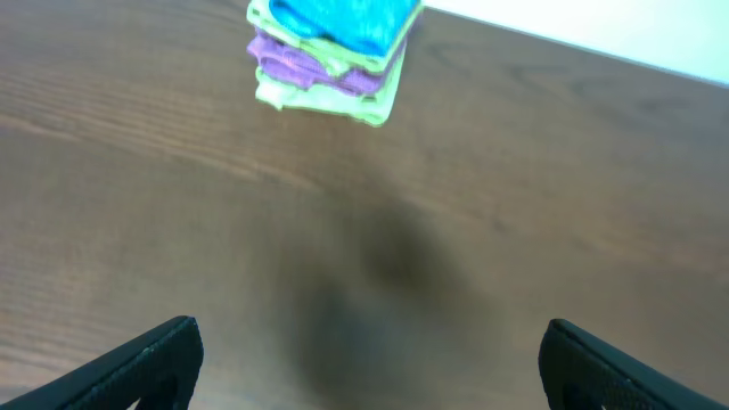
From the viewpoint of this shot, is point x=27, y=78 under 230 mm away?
no
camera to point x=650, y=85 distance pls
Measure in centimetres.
52.4 cm
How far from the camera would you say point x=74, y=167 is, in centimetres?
31.0 cm
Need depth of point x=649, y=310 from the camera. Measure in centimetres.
33.7 cm
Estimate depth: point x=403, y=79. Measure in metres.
0.439 m
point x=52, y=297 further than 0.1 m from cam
yes
